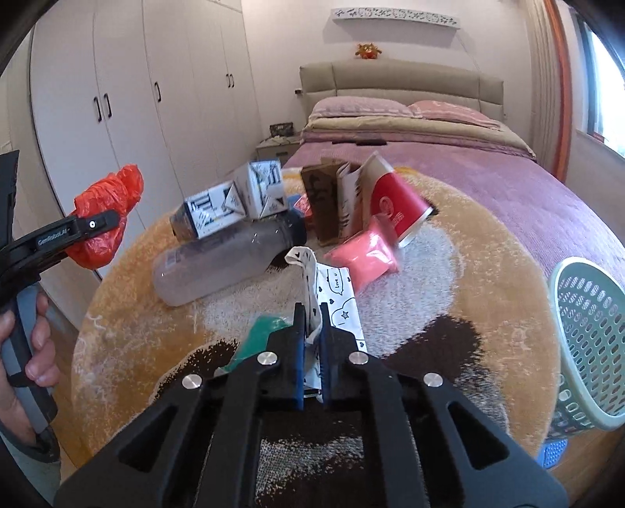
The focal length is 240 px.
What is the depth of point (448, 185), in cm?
31.7
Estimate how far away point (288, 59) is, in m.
1.71
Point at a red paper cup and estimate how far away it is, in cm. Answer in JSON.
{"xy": [393, 198], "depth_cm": 20.2}
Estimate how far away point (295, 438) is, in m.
0.12
